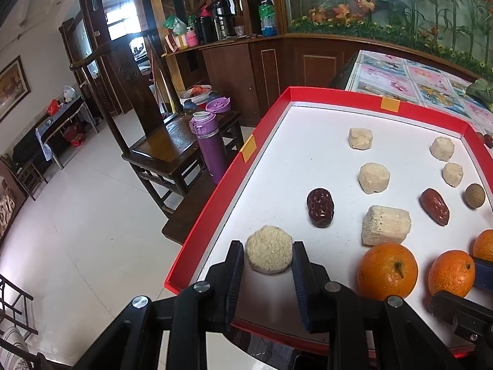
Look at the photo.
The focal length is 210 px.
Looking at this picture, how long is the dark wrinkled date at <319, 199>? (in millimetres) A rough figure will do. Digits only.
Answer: 26
